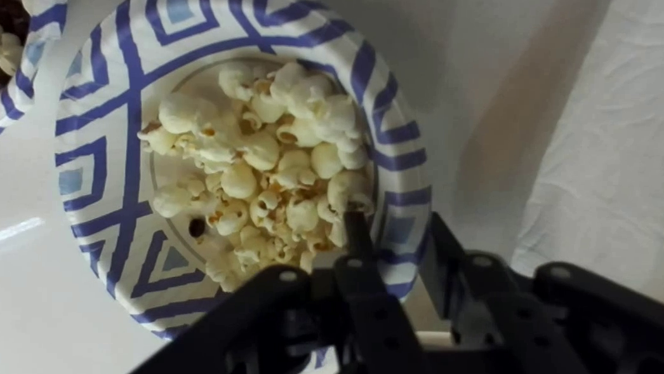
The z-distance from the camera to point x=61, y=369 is 28 centimeters.
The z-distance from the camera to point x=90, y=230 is 19 centimeters.
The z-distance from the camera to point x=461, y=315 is 13 centimeters.
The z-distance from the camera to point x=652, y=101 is 15 centimeters.
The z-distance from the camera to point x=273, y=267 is 12 centimeters.
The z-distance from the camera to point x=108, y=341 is 26 centimeters.
